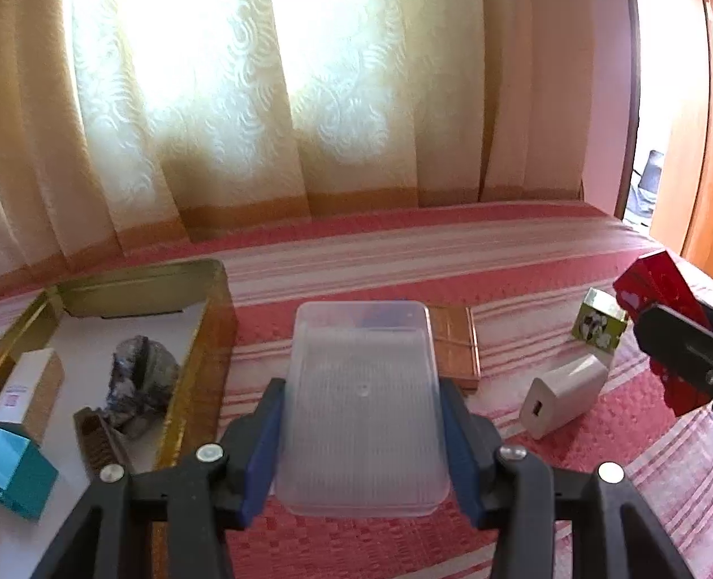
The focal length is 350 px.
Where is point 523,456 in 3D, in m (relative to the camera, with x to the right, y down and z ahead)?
(0.041, 0.041, 0.071)

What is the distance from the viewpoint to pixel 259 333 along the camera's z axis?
9.85 inches

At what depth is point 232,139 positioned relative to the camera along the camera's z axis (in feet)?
1.13

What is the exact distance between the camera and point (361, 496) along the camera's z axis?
8.6cm

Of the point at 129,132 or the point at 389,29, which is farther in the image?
the point at 389,29

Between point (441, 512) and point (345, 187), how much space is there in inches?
14.99

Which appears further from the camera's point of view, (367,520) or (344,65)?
(344,65)

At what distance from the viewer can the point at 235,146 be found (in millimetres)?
351

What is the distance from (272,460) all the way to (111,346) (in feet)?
0.73

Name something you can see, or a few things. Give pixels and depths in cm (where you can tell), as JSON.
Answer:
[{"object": "white-and-tan box", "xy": [29, 386]}, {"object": "gold tin tray", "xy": [189, 409], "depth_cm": 13.9}, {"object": "teal box", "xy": [3, 469]}, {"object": "copper case", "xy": [456, 341], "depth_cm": 21.2}, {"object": "clear plastic box", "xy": [362, 403]}, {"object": "white charger", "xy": [562, 401], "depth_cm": 14.5}]

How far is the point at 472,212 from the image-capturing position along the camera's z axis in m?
0.46

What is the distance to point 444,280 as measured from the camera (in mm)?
308

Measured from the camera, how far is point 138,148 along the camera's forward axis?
0.30 metres

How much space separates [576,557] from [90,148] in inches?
18.73

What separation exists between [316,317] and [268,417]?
0.151 feet

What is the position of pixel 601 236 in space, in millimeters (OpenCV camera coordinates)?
(357, -81, 408)

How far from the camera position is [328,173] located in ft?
1.36

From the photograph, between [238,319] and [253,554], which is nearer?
[253,554]
